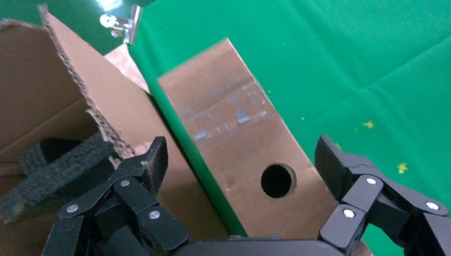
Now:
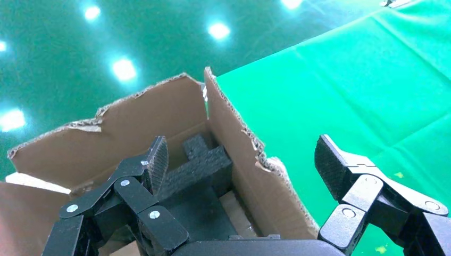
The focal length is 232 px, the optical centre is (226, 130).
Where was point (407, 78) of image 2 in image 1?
out of view
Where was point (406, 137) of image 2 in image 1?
[387, 73]
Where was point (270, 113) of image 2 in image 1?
hidden
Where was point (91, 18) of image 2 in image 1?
out of view
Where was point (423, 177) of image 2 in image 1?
[399, 126]
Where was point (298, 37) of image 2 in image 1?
out of view
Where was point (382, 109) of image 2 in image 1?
[361, 35]
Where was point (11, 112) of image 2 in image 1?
out of view
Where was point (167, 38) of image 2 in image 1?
out of view
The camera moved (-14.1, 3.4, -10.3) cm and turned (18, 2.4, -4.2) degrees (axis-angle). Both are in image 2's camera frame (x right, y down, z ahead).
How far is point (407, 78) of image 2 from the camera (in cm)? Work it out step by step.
In image 1: out of view, so can't triangulate
Estimated depth ≈ 55.2 cm
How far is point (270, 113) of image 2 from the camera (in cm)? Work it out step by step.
In image 1: hidden, so can't triangulate
Estimated depth ≈ 51.3 cm
